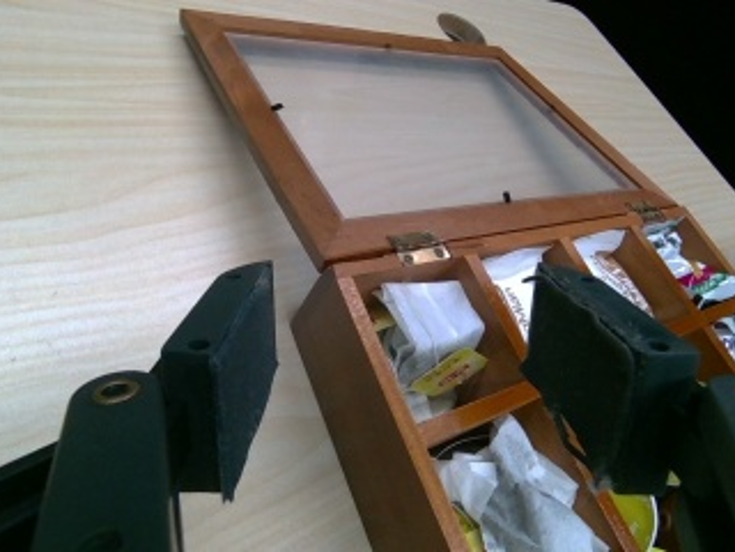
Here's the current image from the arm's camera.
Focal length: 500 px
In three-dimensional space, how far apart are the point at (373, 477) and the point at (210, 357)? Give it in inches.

4.9 inches

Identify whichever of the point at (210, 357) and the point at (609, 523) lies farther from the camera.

The point at (609, 523)

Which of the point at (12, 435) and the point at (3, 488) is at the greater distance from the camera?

The point at (12, 435)

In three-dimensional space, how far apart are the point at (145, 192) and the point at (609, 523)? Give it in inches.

8.9 inches

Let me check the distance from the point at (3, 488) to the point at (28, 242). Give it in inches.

6.3 inches

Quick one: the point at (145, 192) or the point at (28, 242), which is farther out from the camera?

The point at (145, 192)

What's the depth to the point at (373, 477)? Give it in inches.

6.9 inches

